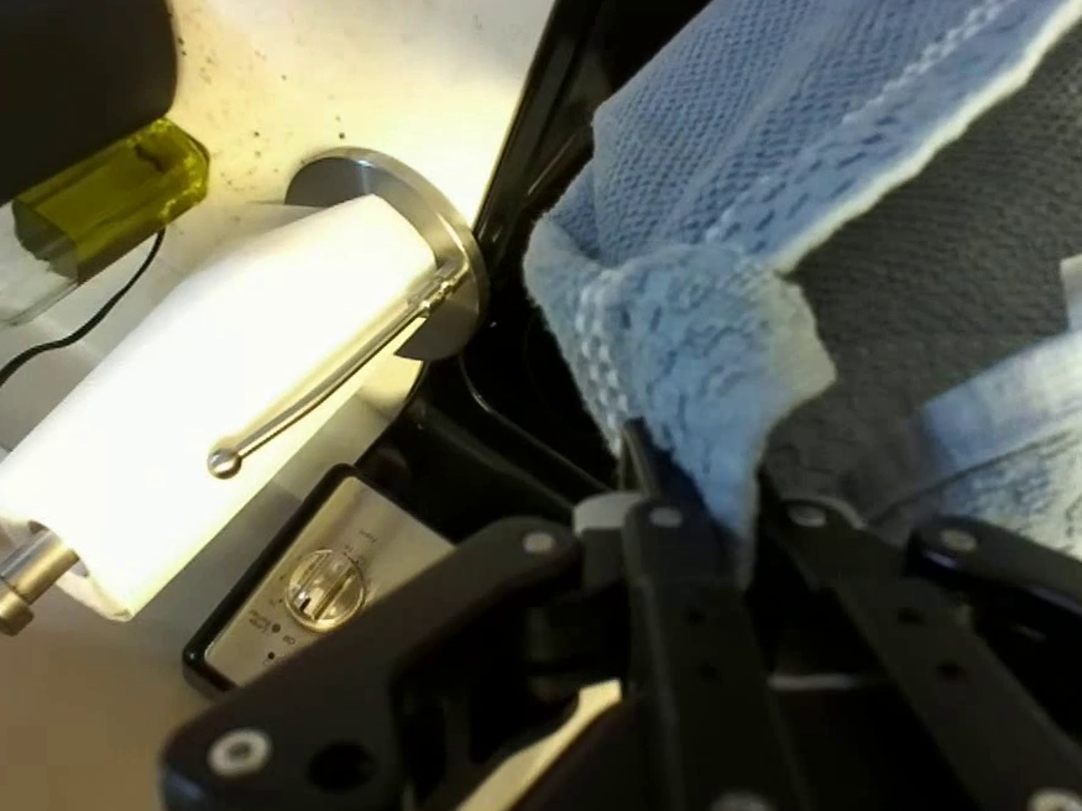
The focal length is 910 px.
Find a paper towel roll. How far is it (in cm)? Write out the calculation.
Location: (293, 296)
Opposite edges: (64, 542), (394, 212)
Apparent span = √((394 - 64)² + (542 - 212)²) = 467 px
Physical span ≈ 28.3 cm
Depth = focal length · physical span / apparent span = 910 · 28.3 / 467 = 55.1 cm
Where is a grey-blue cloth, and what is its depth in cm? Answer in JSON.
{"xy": [656, 329], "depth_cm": 15.0}
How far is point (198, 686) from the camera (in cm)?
58.6
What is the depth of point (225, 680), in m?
0.56
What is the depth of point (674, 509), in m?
0.13
